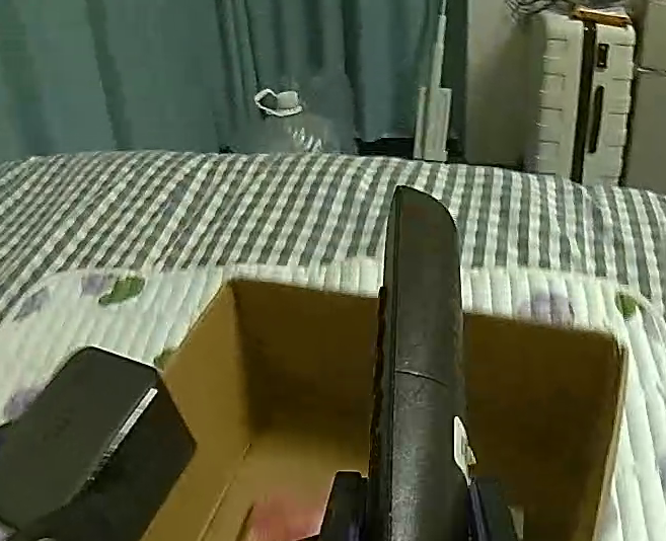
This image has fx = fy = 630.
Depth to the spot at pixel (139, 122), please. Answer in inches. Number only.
71.5
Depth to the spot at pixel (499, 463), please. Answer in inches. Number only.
13.8
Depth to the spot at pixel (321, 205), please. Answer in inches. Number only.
23.3
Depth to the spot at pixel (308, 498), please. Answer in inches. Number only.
14.0
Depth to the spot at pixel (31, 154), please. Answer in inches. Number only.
55.1
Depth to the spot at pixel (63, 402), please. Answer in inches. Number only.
7.1
